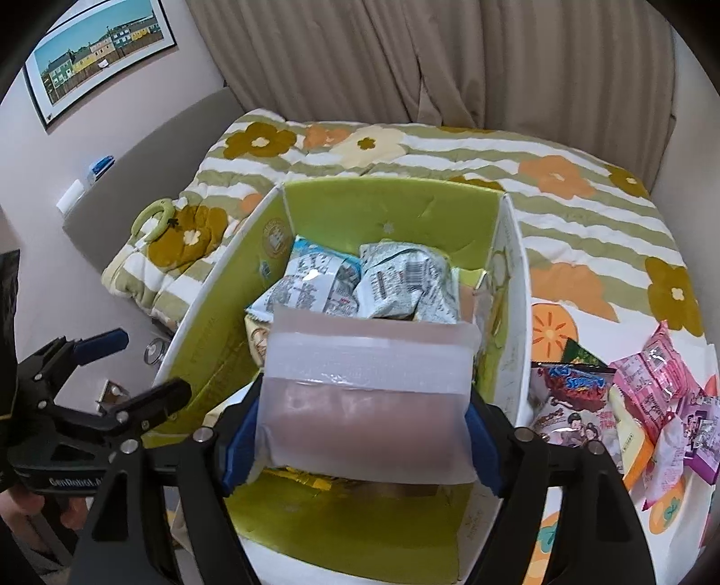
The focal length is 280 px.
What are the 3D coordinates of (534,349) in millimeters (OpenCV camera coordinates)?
(178, 43, 240)

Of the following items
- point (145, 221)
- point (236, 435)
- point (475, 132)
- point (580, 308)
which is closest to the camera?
point (236, 435)

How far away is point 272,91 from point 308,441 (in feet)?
4.889

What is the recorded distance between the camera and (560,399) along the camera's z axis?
0.157 m

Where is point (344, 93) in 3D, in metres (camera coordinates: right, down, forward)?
(-0.076, -0.998, 1.007)

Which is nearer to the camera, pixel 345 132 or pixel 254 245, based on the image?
pixel 254 245

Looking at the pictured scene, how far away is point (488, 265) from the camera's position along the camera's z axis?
0.258m

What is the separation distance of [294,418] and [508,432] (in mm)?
71

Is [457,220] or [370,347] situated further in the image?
[457,220]

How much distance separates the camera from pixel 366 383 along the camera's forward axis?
0.090 meters

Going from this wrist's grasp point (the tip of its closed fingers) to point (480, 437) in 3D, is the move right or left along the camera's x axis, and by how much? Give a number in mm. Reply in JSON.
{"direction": "right", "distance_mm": 38}

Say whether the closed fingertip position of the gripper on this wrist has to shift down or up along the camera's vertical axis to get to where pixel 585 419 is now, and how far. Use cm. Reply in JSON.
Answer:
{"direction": "down", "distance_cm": 4.4}

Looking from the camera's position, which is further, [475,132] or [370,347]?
[475,132]

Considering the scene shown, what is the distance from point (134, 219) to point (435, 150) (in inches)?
44.38

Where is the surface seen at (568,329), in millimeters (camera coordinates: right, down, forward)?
(229, 25, 241)

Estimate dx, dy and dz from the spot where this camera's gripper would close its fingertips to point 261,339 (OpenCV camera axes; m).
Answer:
(-0.084, -0.009, 0.090)

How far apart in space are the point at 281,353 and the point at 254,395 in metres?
0.020

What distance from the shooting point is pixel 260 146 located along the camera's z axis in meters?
0.885

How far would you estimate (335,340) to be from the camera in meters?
0.095

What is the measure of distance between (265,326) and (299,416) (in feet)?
0.488

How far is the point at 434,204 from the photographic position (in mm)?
247

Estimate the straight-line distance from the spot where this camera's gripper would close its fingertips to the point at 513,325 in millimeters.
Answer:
108

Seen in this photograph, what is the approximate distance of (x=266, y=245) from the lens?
0.900 ft

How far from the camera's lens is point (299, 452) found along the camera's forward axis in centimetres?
8.8

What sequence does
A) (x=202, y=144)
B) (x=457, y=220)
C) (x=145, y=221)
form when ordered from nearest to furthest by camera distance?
(x=457, y=220) < (x=145, y=221) < (x=202, y=144)

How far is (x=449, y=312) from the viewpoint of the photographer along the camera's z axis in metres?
0.211

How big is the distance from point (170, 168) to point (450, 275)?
3.856ft
